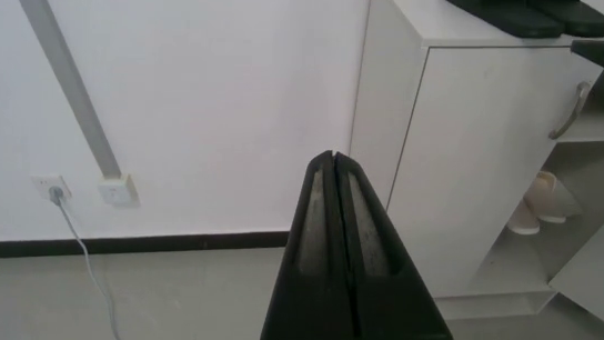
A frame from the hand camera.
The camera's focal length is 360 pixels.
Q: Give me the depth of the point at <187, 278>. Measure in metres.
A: The point at <187, 278> has a depth from the camera of 0.729 m.
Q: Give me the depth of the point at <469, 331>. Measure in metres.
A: The point at <469, 331> has a depth from the camera of 0.693 m.
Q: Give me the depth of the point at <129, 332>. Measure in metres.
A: The point at <129, 332> has a depth from the camera of 0.661 m.
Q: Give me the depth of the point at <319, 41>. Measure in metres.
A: The point at <319, 41> has a depth from the camera of 0.508 m.
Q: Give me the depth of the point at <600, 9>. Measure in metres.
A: The point at <600, 9> has a depth from the camera of 0.379 m.
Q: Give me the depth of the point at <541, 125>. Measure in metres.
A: The point at <541, 125> has a depth from the camera of 0.374 m.
